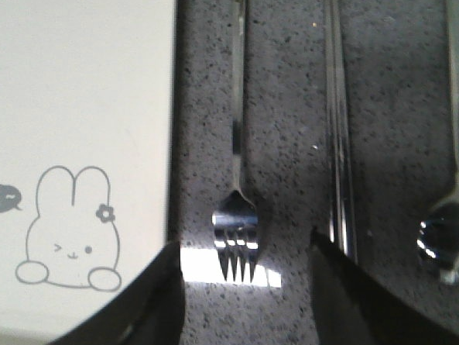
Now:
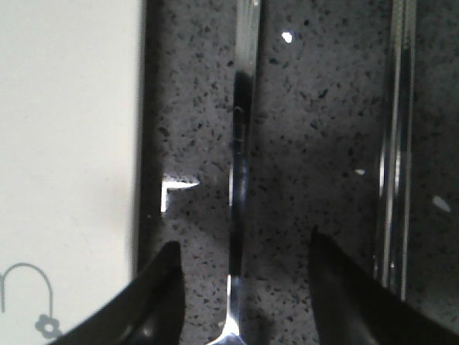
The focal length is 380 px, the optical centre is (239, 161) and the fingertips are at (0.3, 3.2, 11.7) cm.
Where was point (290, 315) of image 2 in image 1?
[276, 191]
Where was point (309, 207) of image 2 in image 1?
[284, 113]
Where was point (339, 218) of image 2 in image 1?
[304, 119]
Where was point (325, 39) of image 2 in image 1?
[286, 6]
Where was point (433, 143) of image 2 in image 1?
[358, 65]
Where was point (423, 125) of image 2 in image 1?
[351, 54]
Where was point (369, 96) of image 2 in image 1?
[316, 39]
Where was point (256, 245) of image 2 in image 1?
[250, 143]
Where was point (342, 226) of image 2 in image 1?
[306, 125]
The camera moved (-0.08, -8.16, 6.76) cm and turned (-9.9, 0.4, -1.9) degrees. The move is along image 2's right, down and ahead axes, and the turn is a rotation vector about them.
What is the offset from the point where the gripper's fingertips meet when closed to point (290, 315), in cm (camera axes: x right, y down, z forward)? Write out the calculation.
Match in image 1: (276, 191)
Lens distortion: small
With the camera's turn undone = (276, 191) rotated by (9.9, -0.4, 1.9) degrees = (273, 126)
Shift in y = 126 - 315 = -189 px
Pixels from centre = 126 - 161 = -35 px
Depth = (focal length × move down - pixels from centre × move ahead) / shift = (380 × (-8.16) - (-35) × 6.76) / (-189) = (-3100.8 - (-236.6)) / (-189) = -2864.2 / (-189) = 15.2 cm
Right of the camera = (x - centre x) × depth / focal length = (290 - 239) × 15.2 / 380 = 2.0 cm
Down from the camera = (y - centre y) × depth / focal length = (315 - 161) × 15.2 / 380 = 6.2 cm
Offset = (right, down, depth) - fingertips = (2.0, 6.2, 15.2) - (0.3, 3.2, 11.7) = (1.7, 3.0, 3.5) cm
Would closing now pinch that exact spot? no
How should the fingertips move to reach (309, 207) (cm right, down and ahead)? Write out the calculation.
Match in image 1: (284, 113)
Lens distortion: small
With the camera's turn undone = (284, 113) rotated by (9.9, -0.4, 1.9) degrees = (286, 46)
Shift in y = 46 - 207 = -161 px
Pixels from centre = 46 - 161 = -115 px
Depth = (focal length × move down - pixels from centre × move ahead) / shift = (380 × (-8.16) - (-115) × 6.76) / (-161) = (-3100.8 - (-777.4)) / (-161) = -2323.4 / (-161) = 14.4 cm
Right of the camera = (x - centre x) × depth / focal length = (309 - 239) × 14.4 / 380 = 2.7 cm
Down from the camera = (y - centre y) × depth / focal length = (207 - 161) × 14.4 / 380 = 1.7 cm
Offset = (right, down, depth) - fingertips = (2.7, 1.7, 14.4) - (0.3, 3.2, 11.7) = (2.4, -1.5, 2.7) cm
Would closing now pinch that exact spot? no
